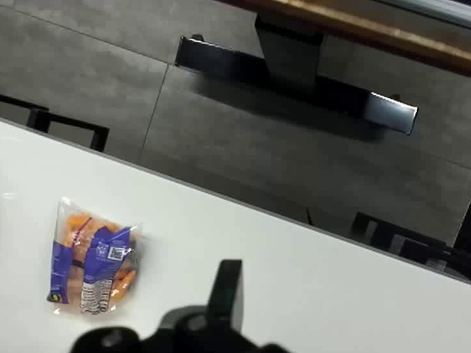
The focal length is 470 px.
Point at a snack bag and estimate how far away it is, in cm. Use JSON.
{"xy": [93, 275], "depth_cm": 45.7}
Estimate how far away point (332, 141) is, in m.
1.334
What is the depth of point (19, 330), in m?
0.506
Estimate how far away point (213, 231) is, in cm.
48.6
